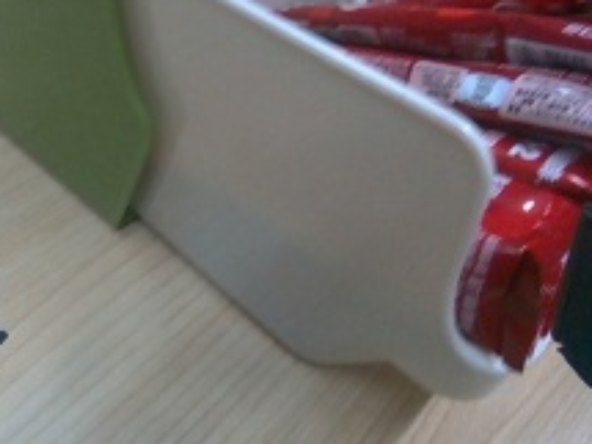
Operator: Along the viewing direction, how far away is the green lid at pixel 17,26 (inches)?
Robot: 6.9 in
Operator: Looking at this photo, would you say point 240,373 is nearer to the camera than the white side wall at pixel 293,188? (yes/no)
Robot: no
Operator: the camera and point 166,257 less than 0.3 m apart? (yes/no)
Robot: yes
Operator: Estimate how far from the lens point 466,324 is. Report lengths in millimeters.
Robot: 139 mm
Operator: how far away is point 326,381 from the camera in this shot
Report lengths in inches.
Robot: 7.5 in
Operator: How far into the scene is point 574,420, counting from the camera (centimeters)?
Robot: 19.1 cm
